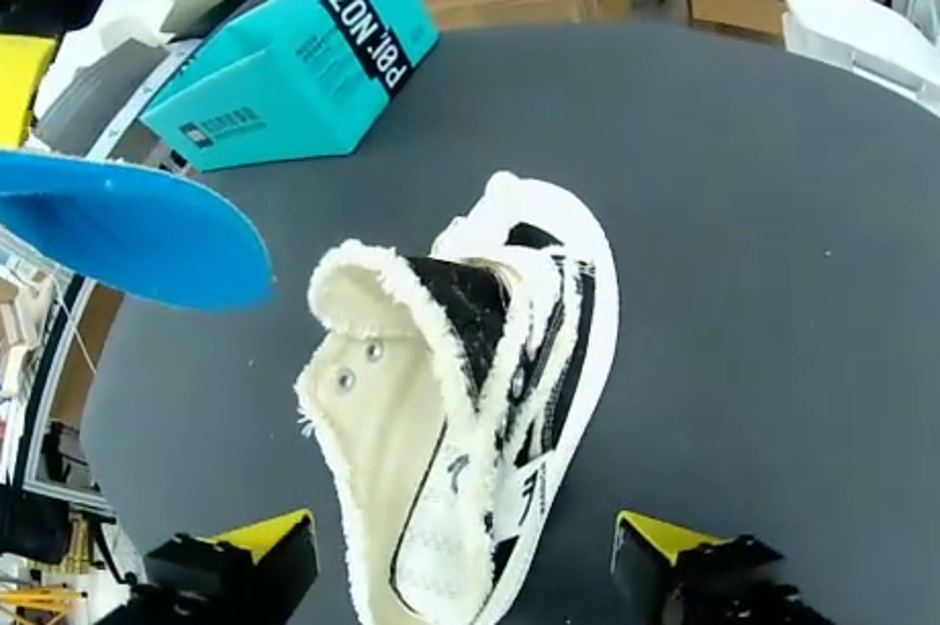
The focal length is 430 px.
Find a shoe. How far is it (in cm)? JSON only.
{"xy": [452, 385], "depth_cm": 13.2}
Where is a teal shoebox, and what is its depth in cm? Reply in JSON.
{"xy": [293, 82], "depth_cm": 30.0}
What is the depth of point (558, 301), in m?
0.189
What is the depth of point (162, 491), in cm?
32.7
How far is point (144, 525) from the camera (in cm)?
32.4
